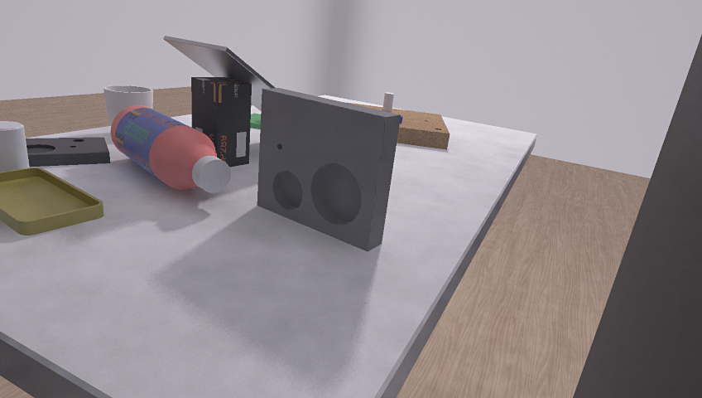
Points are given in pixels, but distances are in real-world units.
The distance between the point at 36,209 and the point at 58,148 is 0.146m.
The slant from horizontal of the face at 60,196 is 0°.
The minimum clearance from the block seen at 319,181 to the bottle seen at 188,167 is 0.024m.
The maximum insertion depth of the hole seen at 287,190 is 0.010m.
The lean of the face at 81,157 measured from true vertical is 1°.
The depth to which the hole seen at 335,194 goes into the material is 0.012m.
